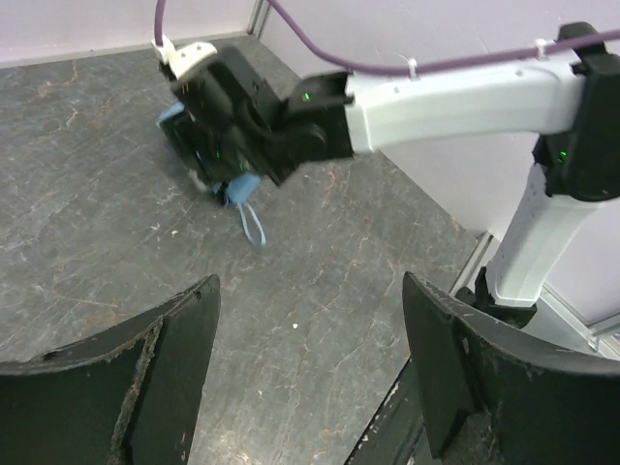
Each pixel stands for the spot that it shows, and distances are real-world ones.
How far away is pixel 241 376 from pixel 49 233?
276 mm

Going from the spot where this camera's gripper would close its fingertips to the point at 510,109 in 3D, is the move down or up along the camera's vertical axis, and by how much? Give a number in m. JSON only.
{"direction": "up", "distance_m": 0.121}

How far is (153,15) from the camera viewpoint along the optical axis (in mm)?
700

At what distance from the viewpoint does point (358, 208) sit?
0.694 meters

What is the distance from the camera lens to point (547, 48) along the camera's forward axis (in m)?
0.300

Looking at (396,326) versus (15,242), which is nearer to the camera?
(15,242)

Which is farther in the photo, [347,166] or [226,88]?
[347,166]

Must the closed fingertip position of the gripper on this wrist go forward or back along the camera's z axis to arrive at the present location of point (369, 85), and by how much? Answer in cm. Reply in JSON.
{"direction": "forward", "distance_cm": 17.9}

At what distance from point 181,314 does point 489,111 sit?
0.991ft

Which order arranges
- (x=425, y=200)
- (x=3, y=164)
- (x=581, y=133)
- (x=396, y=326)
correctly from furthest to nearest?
1. (x=425, y=200)
2. (x=396, y=326)
3. (x=3, y=164)
4. (x=581, y=133)

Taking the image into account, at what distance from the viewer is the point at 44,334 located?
14.87 inches

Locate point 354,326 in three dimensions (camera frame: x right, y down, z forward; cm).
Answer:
(5.5, 13.4, 54.3)

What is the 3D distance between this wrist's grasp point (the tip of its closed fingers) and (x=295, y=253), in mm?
425

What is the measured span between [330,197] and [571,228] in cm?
37.9

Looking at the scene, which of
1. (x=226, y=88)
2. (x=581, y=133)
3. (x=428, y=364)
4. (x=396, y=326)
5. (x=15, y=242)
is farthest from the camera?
(x=396, y=326)

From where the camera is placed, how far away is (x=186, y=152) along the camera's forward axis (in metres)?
0.457

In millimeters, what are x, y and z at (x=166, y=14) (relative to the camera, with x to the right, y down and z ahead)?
(-287, -421, 720)

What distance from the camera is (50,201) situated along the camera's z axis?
1.499 ft

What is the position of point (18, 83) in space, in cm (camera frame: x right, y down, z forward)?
(-42.1, -21.2, 53.3)

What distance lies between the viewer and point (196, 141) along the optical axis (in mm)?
445

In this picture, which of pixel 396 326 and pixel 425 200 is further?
pixel 425 200

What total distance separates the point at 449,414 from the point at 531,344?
1.27 inches

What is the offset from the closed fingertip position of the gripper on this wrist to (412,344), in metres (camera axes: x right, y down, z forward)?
(0.036, 0.020, -0.014)

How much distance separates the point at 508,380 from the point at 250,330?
432 mm

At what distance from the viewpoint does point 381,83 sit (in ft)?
1.069

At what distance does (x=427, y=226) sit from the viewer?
755mm

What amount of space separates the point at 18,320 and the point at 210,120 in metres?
0.277
